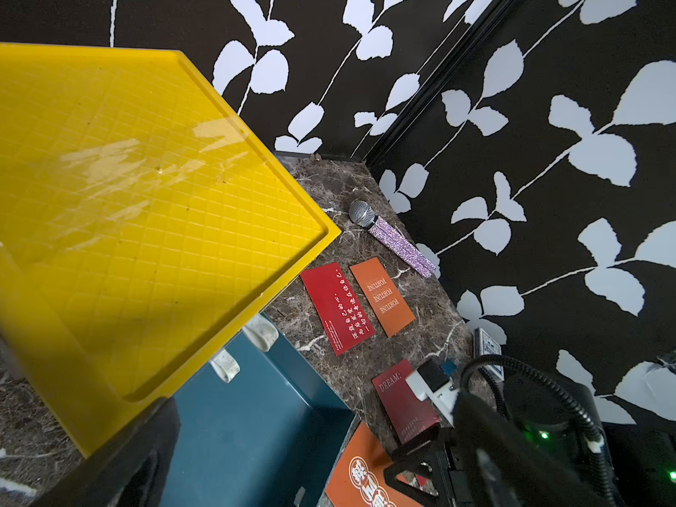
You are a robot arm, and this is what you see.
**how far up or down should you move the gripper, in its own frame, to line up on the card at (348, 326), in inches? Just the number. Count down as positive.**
9.6

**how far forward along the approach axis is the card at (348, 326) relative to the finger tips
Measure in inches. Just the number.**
12.2

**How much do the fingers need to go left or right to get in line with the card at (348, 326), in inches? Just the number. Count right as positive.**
2.5

